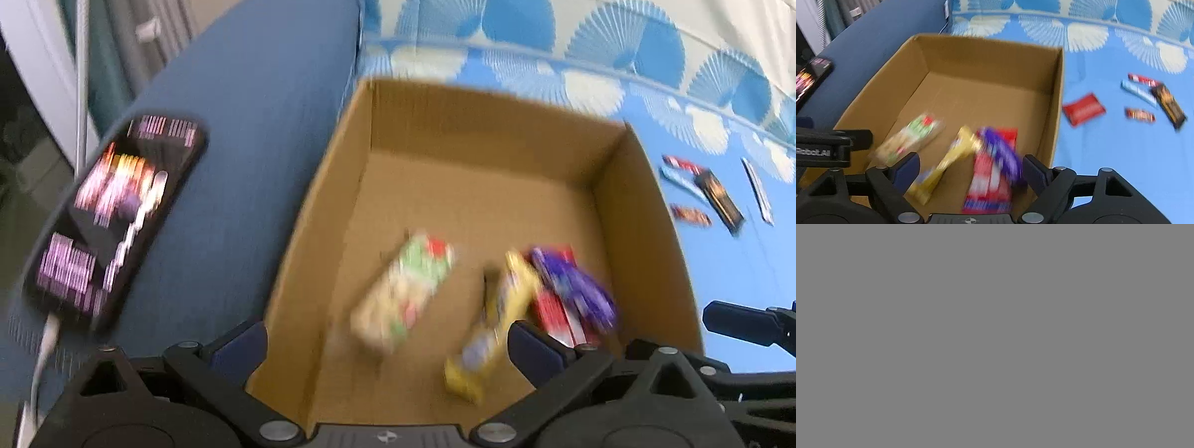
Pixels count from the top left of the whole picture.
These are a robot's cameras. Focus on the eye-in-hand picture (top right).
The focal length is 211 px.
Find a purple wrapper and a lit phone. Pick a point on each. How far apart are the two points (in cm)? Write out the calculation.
Purple wrapper: at (1001, 149), depth ≈ 27.8 cm
Lit phone: at (805, 85), depth ≈ 26.9 cm
Gap across the image ≈ 33.3 cm
Depth gap = 27.8 − 26.9 = 0.9 cm
Distance = √(gap across the image² + depth gap²) = √(33.3² + 0.9²) = 33.3 cm
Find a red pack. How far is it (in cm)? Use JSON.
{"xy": [990, 181], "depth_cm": 26.3}
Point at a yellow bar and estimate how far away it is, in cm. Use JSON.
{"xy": [945, 166], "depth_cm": 28.1}
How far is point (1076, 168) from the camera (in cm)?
28.9
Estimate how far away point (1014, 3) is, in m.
0.539
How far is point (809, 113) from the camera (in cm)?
25.7
